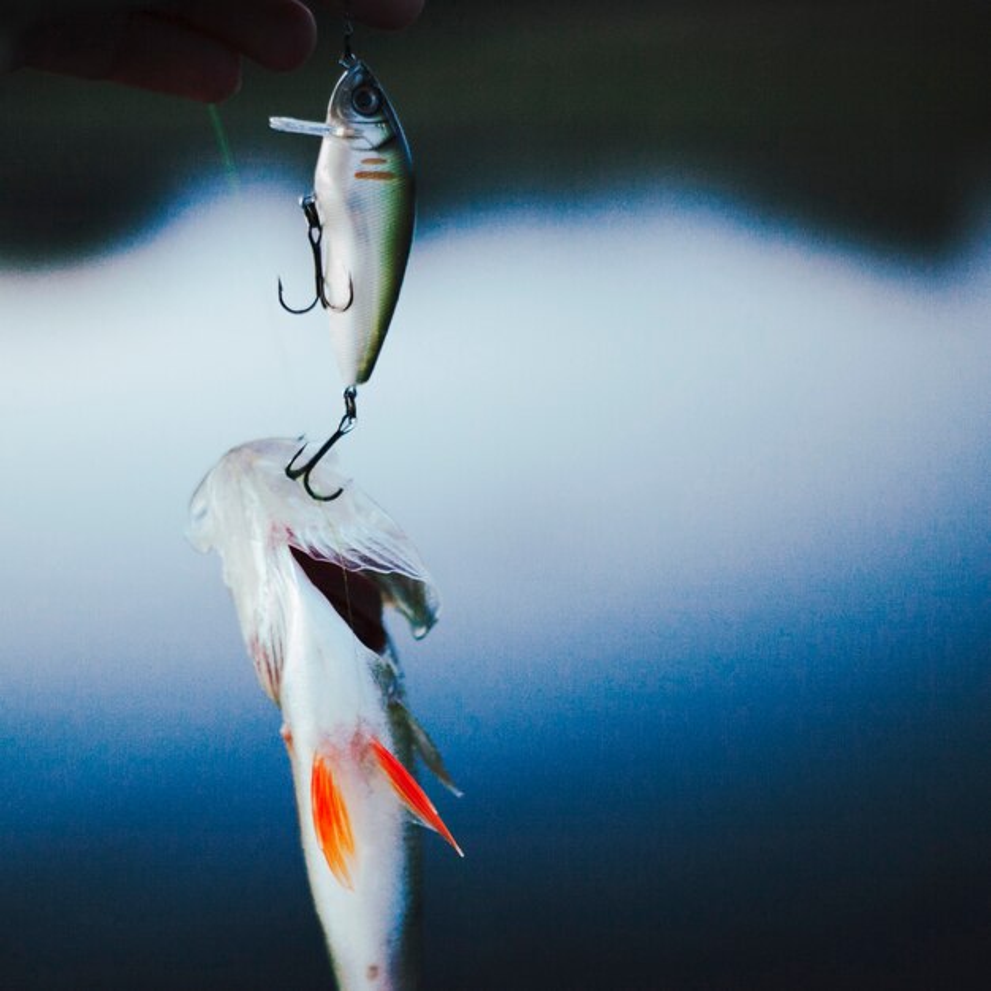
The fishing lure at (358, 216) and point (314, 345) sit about 13.4 centimeters from each other.
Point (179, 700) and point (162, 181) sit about 12.4 centimeters from each other.
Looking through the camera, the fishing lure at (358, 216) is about 28.7 centimeters away.
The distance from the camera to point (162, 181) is 42.4 centimeters.
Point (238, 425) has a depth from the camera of 41.9 centimeters.
